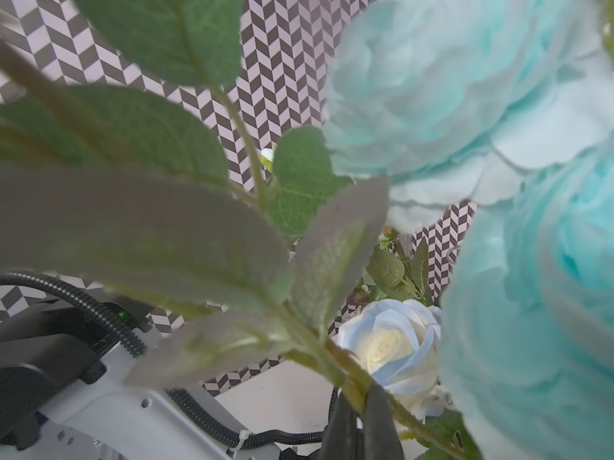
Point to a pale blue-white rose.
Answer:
[392,344]

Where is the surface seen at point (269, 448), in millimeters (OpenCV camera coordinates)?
(-27, 157, 232)

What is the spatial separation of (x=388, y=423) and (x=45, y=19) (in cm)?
60.4

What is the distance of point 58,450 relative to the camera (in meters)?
0.22

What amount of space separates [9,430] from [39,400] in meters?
0.03

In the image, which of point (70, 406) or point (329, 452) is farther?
point (70, 406)

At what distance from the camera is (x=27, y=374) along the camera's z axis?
0.540ft

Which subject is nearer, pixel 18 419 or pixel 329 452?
pixel 329 452

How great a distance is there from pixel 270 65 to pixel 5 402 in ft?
1.92

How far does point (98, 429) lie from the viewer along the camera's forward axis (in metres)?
0.19

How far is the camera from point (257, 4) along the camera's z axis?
1.818 feet

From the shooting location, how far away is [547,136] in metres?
0.07

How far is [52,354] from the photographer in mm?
171

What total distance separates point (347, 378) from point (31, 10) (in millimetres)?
594

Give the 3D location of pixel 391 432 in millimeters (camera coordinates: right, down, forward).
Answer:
(21, 45, 70)

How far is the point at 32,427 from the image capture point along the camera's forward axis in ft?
0.66

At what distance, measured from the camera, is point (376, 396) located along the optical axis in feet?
0.27
